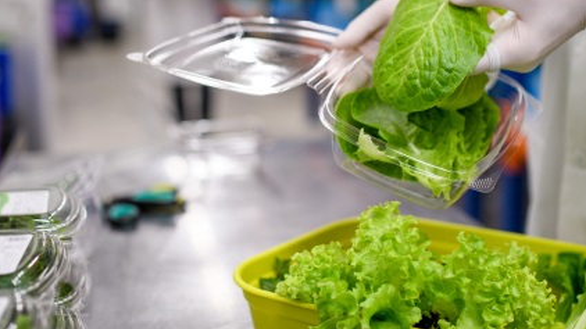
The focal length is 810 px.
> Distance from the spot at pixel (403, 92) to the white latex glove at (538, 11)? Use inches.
5.5 inches
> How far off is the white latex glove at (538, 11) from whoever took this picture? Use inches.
26.9 inches
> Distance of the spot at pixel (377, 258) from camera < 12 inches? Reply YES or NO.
NO
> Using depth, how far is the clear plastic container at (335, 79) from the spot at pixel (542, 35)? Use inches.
7.2 inches
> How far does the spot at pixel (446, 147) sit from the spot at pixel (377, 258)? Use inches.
4.8 inches
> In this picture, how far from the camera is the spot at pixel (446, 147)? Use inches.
27.0 inches
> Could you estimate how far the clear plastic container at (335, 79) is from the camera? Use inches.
27.9 inches
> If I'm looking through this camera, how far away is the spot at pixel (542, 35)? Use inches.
27.0 inches
